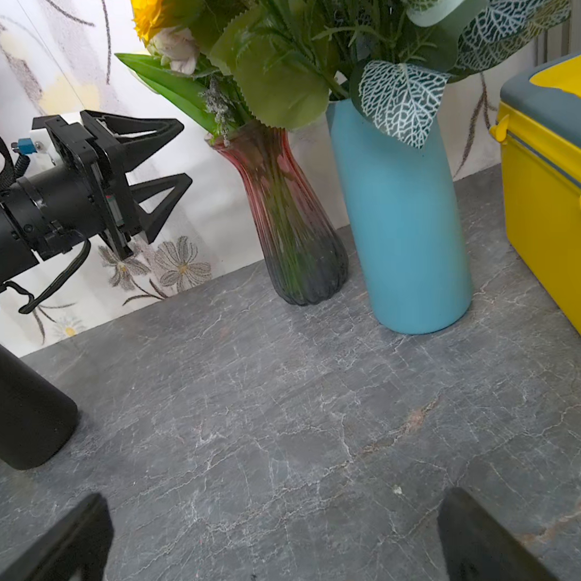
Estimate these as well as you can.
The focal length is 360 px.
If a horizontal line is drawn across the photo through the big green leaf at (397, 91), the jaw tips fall below it.
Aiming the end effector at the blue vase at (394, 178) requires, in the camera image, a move up.
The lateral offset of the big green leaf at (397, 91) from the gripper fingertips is 0.07m to the right.
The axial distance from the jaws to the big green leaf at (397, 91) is 0.18m.
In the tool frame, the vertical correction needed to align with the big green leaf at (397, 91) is 0.10m up.
